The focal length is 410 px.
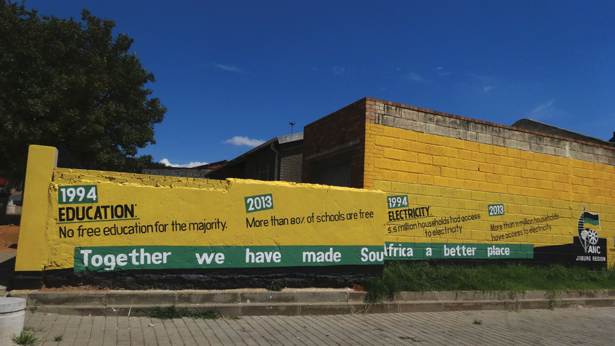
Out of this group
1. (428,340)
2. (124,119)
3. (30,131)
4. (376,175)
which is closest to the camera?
(428,340)

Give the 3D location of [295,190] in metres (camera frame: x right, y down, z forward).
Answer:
(-0.21, 0.29, 7.11)

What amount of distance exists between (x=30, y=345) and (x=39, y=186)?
2.26m

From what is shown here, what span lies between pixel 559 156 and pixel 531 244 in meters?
2.48

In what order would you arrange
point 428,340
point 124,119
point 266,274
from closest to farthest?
point 428,340
point 266,274
point 124,119

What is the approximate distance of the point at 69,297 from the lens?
540cm

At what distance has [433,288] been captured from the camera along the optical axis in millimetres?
7703

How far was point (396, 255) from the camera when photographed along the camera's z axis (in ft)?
26.9

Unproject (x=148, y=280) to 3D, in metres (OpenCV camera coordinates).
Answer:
(-2.29, 1.55, 5.97)

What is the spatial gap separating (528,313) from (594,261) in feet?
14.9

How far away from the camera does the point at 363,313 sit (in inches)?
274

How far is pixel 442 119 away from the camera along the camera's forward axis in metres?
9.23

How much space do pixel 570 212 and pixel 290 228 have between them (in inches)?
310

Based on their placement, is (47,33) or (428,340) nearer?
(428,340)

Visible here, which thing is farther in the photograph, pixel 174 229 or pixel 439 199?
pixel 439 199

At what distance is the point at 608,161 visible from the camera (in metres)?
11.6

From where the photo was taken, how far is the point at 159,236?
19.9 ft

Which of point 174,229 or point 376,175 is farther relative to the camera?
point 376,175

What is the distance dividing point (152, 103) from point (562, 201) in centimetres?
1930

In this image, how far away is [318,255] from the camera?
7195 mm

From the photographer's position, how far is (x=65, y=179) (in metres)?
5.66

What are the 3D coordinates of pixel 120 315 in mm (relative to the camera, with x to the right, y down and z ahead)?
(-2503, 1908, 5551)

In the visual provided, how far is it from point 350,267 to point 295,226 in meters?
1.30
